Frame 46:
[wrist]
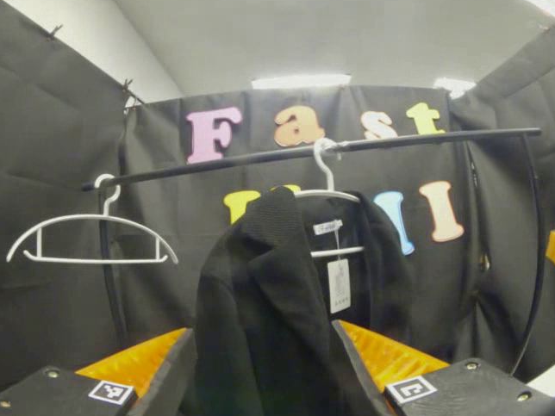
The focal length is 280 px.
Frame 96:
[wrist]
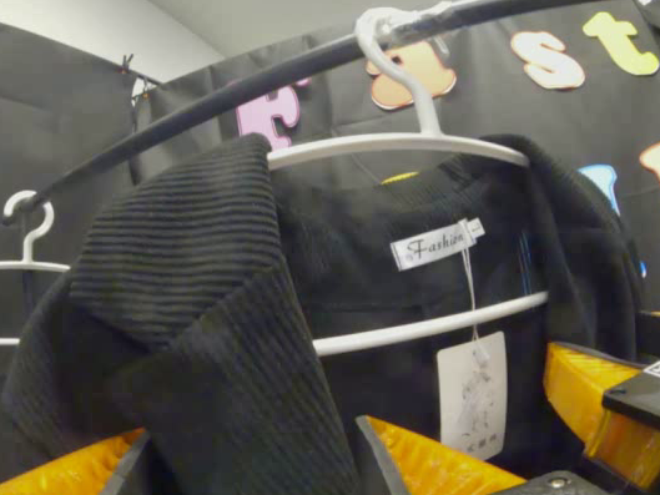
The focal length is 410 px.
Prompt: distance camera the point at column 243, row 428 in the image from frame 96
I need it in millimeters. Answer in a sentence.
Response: That's 109 millimeters.

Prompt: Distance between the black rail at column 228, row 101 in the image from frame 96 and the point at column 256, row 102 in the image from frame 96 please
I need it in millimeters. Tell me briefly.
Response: Straight line: 996 millimeters.

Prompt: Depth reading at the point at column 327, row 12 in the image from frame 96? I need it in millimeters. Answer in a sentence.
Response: The camera is 2486 millimeters from the point at column 327, row 12 in the image from frame 96.

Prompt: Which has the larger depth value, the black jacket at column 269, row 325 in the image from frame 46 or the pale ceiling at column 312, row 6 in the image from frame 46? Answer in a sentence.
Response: It would be the pale ceiling.

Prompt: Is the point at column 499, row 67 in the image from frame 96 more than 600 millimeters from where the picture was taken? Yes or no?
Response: yes

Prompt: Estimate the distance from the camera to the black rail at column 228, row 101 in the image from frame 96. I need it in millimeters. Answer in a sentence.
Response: I'd say 262 millimeters.

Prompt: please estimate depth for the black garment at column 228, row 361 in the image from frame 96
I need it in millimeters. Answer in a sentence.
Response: It's 109 millimeters away.

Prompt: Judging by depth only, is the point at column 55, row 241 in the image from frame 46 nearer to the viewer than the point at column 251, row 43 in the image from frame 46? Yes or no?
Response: yes

